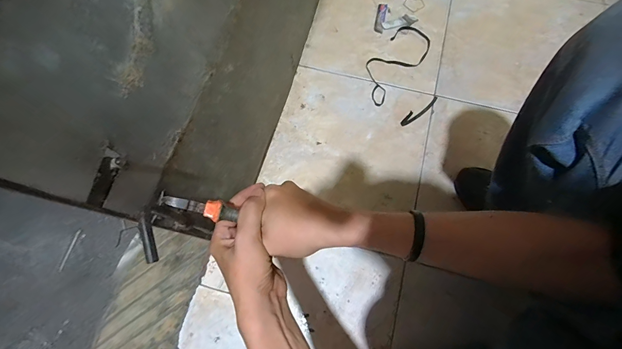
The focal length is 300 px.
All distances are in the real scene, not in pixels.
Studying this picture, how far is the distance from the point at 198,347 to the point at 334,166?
455 millimetres

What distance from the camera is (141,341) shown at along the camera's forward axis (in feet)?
2.011

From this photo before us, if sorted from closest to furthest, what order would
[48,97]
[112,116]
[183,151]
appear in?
1. [48,97]
2. [112,116]
3. [183,151]

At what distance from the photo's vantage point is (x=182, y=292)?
0.621m

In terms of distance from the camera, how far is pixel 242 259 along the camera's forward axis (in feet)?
0.991

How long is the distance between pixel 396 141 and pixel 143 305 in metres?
0.663

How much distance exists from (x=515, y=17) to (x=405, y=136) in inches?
18.71

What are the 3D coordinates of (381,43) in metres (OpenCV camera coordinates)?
(0.184, -0.337, 0.778)

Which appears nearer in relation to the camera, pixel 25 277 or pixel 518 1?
pixel 25 277

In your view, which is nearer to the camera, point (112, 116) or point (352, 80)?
point (112, 116)

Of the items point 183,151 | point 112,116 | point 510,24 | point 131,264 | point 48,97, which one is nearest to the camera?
point 48,97

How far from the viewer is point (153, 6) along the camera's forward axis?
0.235 metres

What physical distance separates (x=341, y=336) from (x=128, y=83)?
21.81 inches

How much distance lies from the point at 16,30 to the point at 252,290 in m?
0.252

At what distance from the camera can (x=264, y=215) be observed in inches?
12.73

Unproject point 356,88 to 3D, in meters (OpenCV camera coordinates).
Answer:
(0.113, -0.211, 0.741)

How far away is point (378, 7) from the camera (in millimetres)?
813

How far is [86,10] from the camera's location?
18.7 cm

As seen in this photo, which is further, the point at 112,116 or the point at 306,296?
the point at 306,296

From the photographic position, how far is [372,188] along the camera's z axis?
2.181ft

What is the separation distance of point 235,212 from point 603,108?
0.361 metres

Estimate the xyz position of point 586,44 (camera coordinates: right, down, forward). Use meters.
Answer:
(0.251, -0.118, 0.270)

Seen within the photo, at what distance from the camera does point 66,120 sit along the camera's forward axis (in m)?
0.195
